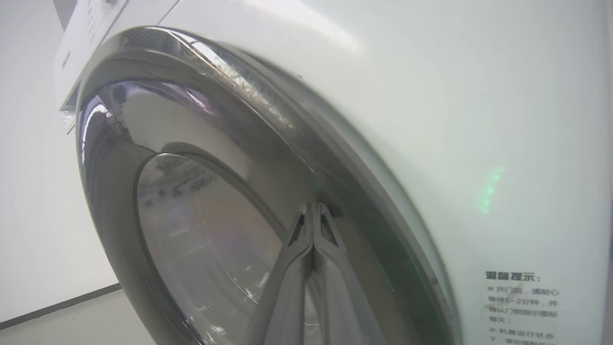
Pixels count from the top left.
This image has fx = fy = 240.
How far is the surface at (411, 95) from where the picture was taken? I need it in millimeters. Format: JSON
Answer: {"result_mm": 114}
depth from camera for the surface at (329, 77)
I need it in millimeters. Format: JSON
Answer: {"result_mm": 132}
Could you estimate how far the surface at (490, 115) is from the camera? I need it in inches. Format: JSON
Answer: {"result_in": 3.9}
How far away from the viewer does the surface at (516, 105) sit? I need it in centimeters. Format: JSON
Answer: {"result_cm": 9.4}
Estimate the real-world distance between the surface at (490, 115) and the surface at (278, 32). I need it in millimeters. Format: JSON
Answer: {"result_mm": 120}
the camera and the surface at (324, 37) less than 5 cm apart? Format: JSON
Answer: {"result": false}
